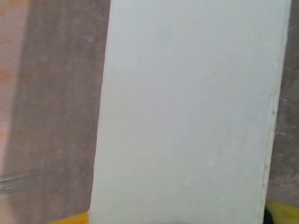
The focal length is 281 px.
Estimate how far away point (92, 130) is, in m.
0.317
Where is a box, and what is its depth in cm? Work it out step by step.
Location: (189, 104)
Opposite edges: (100, 100), (276, 118)
Span in pixels = sqrt((276 - 100)^2 + (118 - 100)^2) = 177 px
Actual span ≈ 4.1 cm
Depth = focal length * actual span / span in pixels = 281 * 4.1 / 177 = 6.5 cm
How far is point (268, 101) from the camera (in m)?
0.062
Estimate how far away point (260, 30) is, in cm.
6.2
